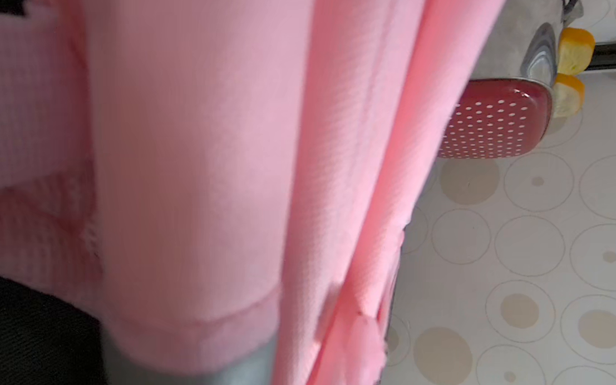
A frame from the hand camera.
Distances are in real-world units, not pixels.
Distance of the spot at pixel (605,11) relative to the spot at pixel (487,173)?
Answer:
~0.289 m
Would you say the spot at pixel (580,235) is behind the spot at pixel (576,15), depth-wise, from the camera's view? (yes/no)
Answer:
yes
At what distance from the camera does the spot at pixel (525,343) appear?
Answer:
The depth is 0.720 m.
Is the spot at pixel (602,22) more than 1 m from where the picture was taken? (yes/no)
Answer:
no
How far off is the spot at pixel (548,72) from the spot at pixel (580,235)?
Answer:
Estimated: 0.356 m.
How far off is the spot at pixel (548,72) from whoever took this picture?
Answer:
About 0.511 m from the camera.
